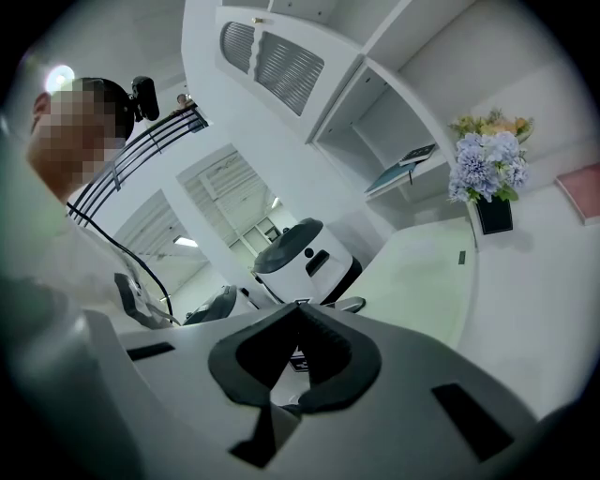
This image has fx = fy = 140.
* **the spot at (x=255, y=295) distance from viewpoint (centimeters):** 129
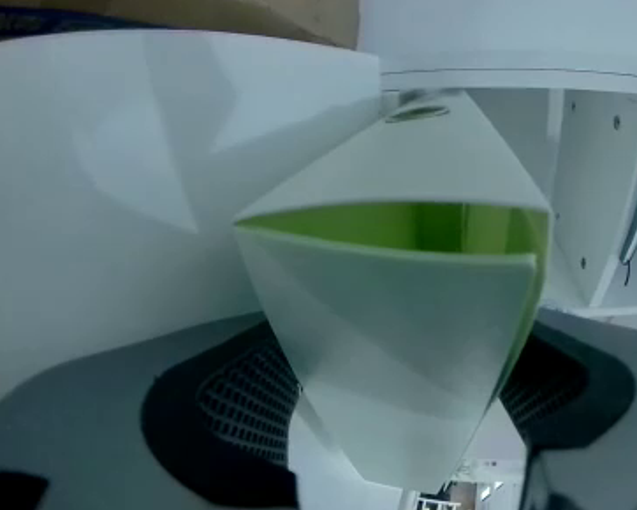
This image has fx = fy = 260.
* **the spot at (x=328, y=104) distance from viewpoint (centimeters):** 14
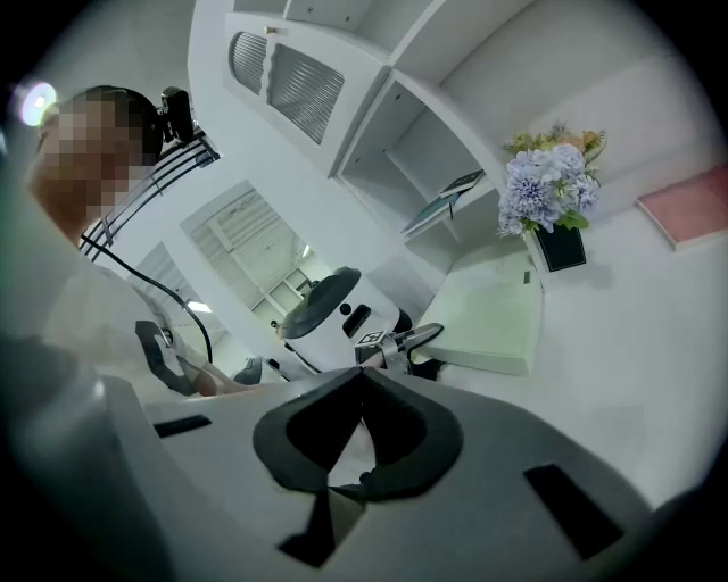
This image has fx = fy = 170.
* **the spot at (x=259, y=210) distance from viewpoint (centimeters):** 222
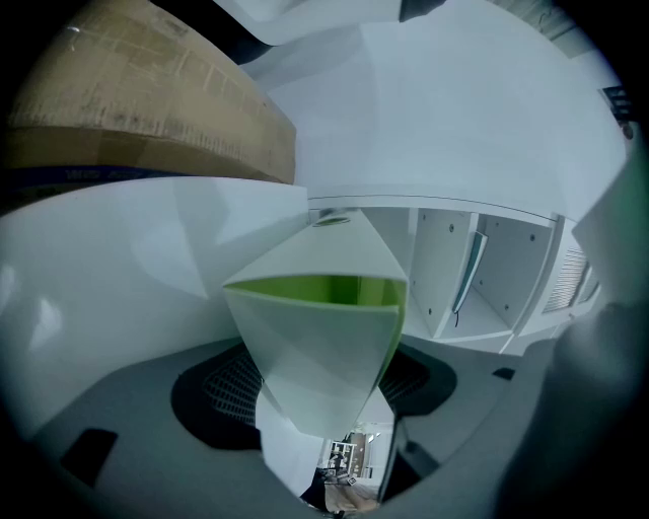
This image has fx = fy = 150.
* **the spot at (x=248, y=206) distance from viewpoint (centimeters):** 10
